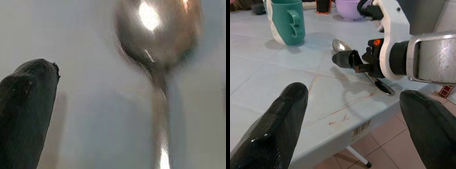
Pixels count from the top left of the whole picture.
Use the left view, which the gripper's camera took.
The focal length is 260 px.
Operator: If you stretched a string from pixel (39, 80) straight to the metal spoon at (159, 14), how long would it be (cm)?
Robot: 6.4 centimeters
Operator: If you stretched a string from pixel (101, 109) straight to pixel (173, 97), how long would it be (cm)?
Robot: 3.2 centimeters
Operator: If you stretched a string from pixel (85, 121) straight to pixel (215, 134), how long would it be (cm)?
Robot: 5.4 centimeters
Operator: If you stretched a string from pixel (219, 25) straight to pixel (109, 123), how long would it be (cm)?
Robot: 6.8 centimeters
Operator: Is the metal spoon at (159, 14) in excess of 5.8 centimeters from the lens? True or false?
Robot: true
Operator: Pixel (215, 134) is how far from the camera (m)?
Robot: 0.104 meters
